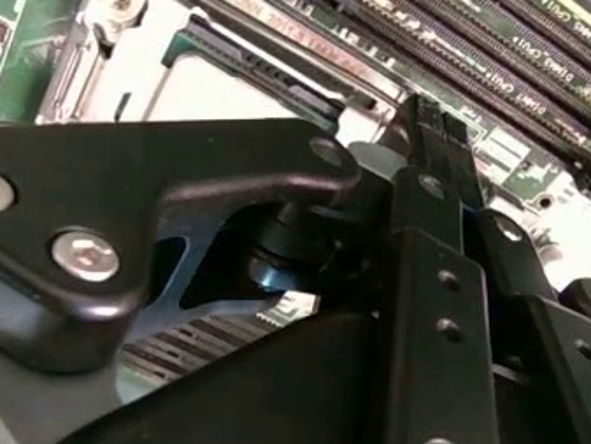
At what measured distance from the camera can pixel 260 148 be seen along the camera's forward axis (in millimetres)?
112

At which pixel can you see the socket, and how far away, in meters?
(139,39), 0.163 meters

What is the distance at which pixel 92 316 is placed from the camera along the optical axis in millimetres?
72

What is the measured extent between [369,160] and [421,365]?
6.9 cm

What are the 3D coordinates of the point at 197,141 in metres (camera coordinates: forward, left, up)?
(0.105, 0.014, 0.012)

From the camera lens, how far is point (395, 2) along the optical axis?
0.158 metres

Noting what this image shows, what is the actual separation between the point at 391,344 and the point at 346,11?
0.100 metres

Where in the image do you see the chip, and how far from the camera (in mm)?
(227, 90), 167 mm

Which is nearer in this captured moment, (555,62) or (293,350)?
(293,350)

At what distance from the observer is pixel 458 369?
0.264ft

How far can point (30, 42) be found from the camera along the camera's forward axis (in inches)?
6.88

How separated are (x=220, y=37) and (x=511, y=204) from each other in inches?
3.27

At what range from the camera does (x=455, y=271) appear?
10.0cm

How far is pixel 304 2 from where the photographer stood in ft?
0.529

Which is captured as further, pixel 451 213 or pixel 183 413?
pixel 451 213

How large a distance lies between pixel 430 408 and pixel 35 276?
43mm

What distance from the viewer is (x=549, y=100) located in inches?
6.49

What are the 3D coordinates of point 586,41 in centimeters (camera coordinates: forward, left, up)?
(15.7, -6.7, 4.2)

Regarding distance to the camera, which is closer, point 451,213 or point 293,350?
point 293,350
